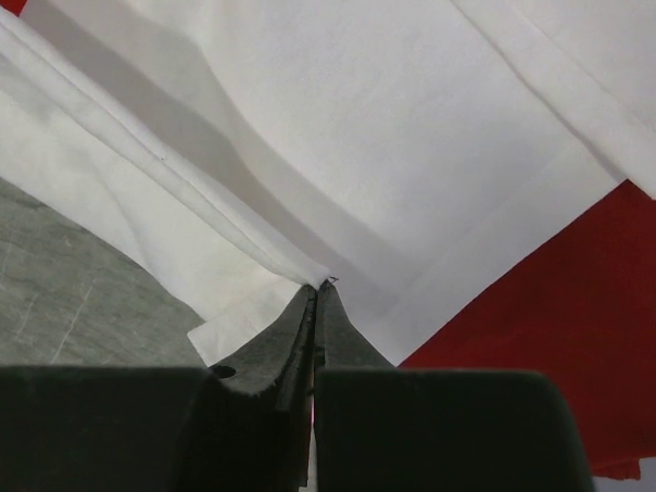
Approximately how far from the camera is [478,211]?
170mm

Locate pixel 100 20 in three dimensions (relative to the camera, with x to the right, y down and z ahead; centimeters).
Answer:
(-8.9, -8.9, 16.6)

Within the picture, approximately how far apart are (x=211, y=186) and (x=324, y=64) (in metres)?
0.061

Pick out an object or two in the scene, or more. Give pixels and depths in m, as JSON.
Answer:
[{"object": "red t-shirt", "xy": [564, 330], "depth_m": 0.188}, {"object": "white t-shirt", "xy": [357, 125], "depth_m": 0.164}]

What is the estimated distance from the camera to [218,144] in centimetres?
17.9

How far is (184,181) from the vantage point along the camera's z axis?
15.4cm

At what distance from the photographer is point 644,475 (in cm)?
26.2

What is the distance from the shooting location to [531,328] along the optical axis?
18.9 cm

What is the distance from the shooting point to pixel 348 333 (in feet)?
0.319

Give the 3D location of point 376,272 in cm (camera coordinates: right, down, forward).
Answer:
(2.1, 1.1, 18.3)

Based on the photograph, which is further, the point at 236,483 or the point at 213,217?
the point at 213,217

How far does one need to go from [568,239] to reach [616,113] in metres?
0.050

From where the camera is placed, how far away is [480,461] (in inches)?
1.16

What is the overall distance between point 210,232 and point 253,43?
0.243 ft

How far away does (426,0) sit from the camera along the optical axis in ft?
0.474

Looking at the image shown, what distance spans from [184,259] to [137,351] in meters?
0.095

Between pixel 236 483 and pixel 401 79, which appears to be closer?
pixel 236 483

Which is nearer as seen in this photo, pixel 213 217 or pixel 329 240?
pixel 213 217
